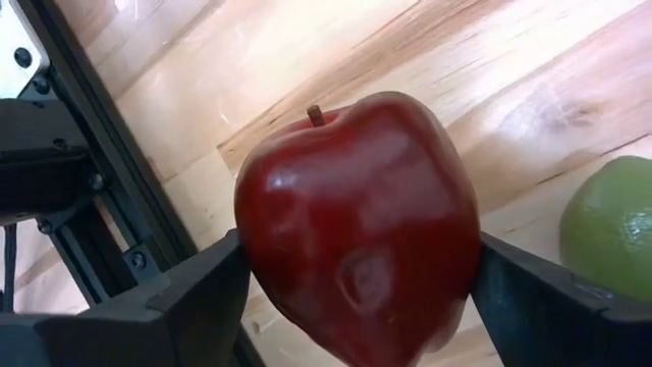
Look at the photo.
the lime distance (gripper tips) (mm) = 71
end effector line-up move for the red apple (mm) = 3 to the left / 18 up
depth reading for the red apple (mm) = 79
